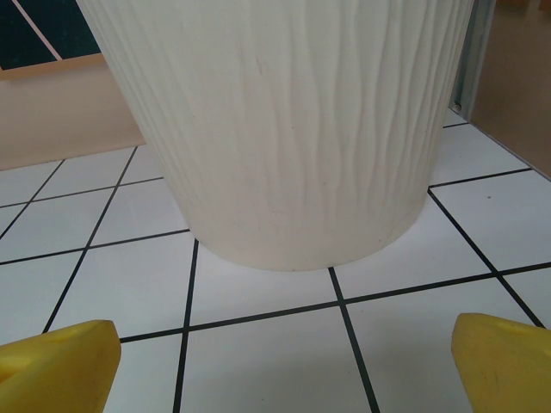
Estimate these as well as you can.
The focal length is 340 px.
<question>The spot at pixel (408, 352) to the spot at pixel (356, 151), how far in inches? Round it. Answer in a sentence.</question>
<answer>A straight line from the spot at pixel (408, 352) to the spot at pixel (356, 151) would be 4 inches long.</answer>
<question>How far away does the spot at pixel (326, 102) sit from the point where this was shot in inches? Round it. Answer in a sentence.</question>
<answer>In this image, the depth of the spot at pixel (326, 102) is roughly 6 inches.</answer>
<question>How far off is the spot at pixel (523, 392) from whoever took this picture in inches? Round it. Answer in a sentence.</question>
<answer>In camera coordinates, the spot at pixel (523, 392) has a depth of 3 inches.</answer>
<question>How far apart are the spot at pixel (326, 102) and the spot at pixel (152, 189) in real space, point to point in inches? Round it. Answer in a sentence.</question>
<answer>The 3D distance between the spot at pixel (326, 102) and the spot at pixel (152, 189) comes to 10 inches.</answer>
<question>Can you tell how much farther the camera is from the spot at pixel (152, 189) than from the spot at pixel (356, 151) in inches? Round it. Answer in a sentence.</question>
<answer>The offset in depth of the spot at pixel (152, 189) relative to the spot at pixel (356, 151) is 7 inches.</answer>
